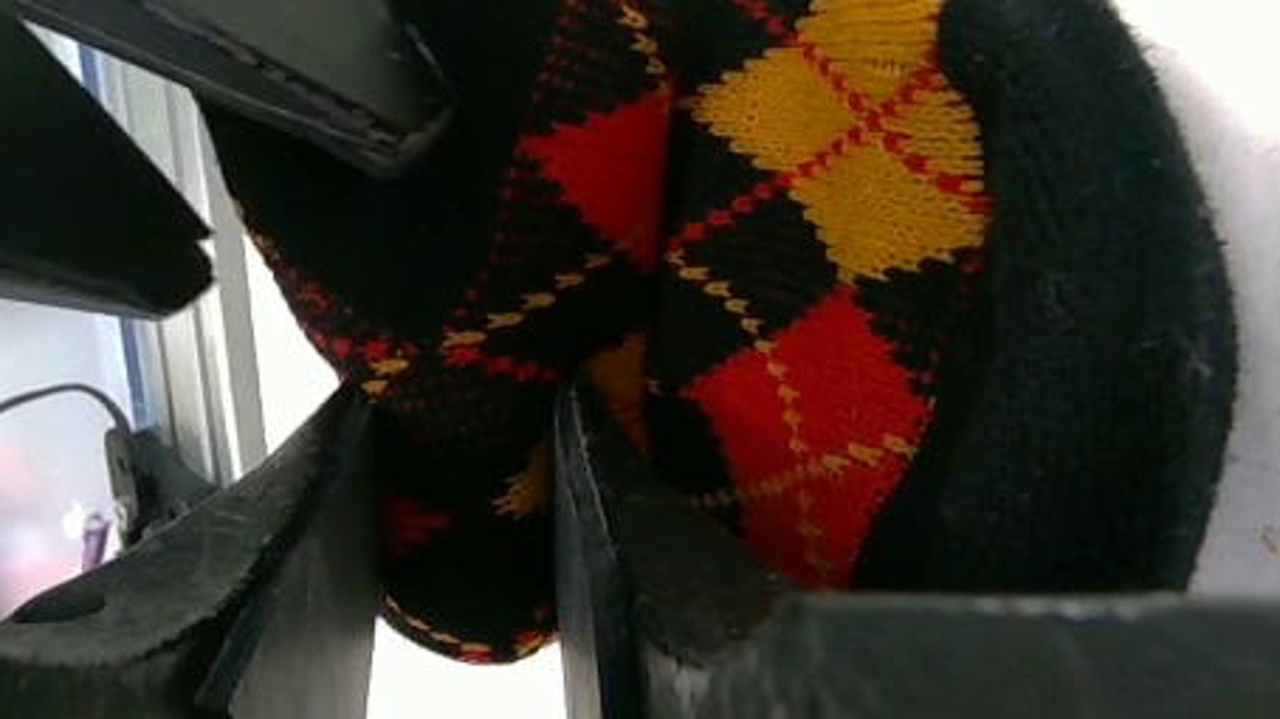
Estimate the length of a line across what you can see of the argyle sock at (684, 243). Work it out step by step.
True size ≈ 9.2 cm
Opposite edges: (284, 286), (1200, 189)
Size in the image = √((1200 − 284)² + (286 − 189)²) = 921 px
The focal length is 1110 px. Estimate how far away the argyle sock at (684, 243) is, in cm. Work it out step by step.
Distance from the camera = focal length × true size / size in the image = 1110 × 9.2 / 921 = 11.1 cm
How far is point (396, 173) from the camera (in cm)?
12.3
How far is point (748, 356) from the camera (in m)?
0.13
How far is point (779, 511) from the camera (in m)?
0.12
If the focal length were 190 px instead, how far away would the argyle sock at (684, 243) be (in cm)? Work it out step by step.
Distance from the camera = focal length × true size / size in the image = 190 × 9.2 / 921 = 1.9 cm
